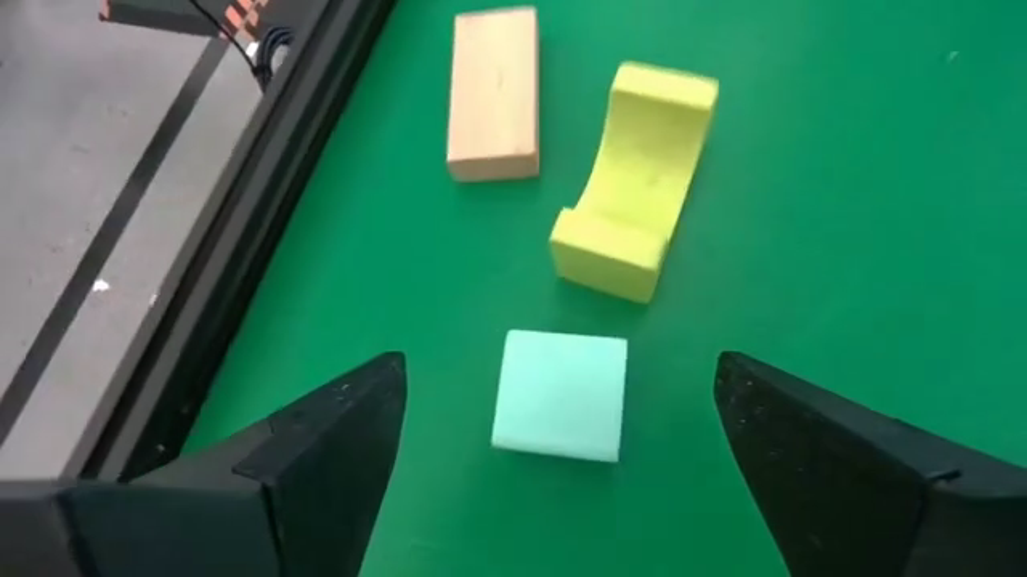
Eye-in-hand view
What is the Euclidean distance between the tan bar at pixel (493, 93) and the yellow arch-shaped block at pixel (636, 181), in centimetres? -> roughly 6.0 cm
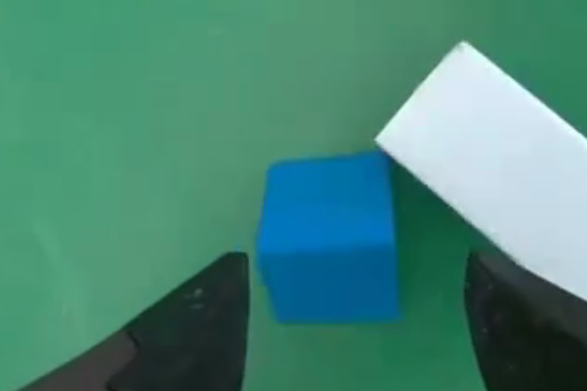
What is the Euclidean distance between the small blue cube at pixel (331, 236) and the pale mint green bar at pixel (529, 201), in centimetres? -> roughly 4.5 cm
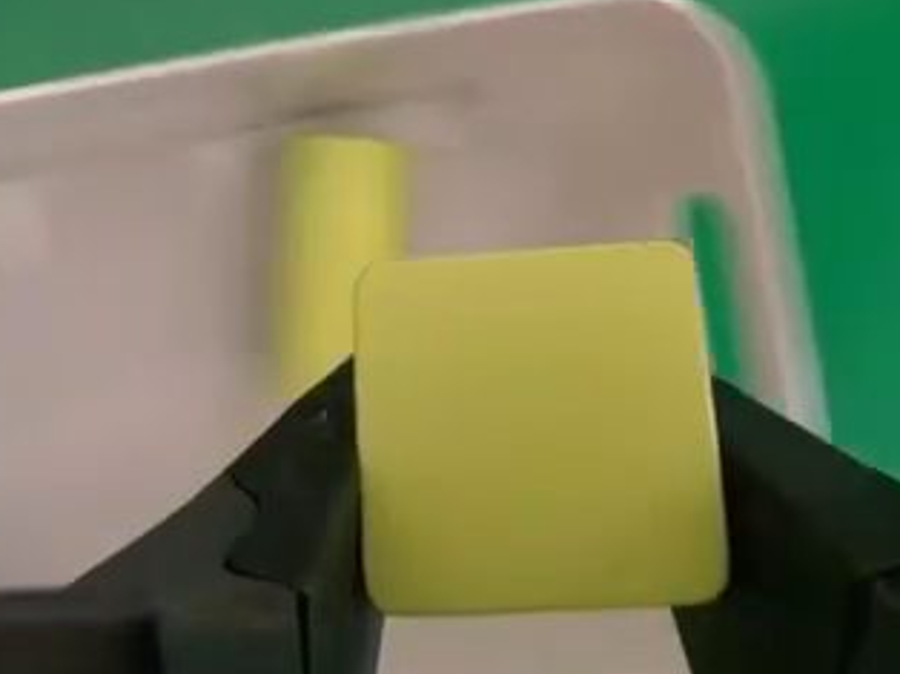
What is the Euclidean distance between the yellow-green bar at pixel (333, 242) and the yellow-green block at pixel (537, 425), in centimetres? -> roughly 13.1 cm
